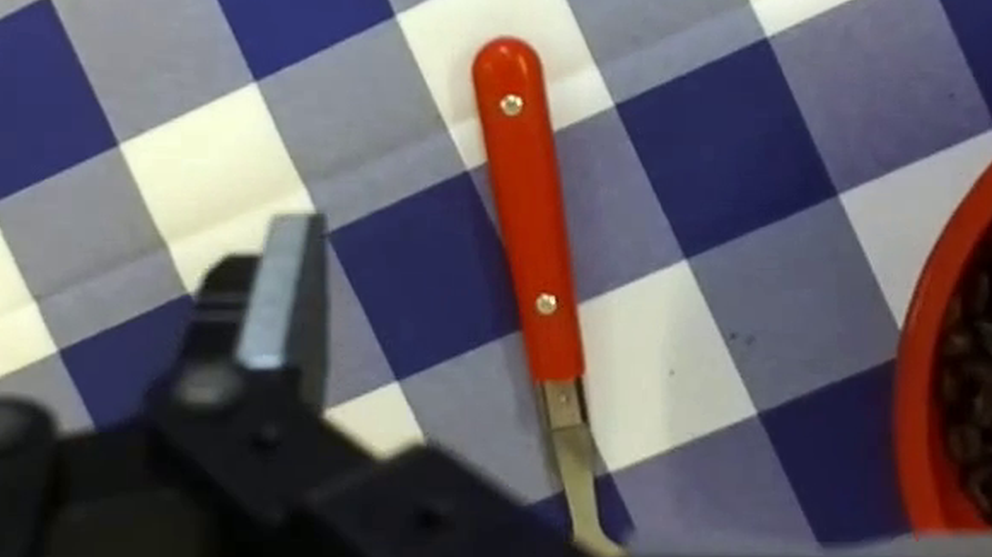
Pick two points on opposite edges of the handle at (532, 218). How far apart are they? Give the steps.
Actual span ≈ 8.6 cm
Edge pixels: (501, 38), (560, 380)
Span in the image = √((560 - 501)² + (380 - 38)²) = 347 px
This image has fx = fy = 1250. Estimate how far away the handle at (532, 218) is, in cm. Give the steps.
Distance = focal length × actual span / span in the image = 1250 × 8.6 / 347 = 31.0 cm
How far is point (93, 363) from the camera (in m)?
0.337
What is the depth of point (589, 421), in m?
0.319
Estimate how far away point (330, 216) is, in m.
0.325
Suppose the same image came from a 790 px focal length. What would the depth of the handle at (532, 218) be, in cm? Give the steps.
Distance = focal length × actual span / span in the image = 790 × 8.6 / 347 = 19.6 cm
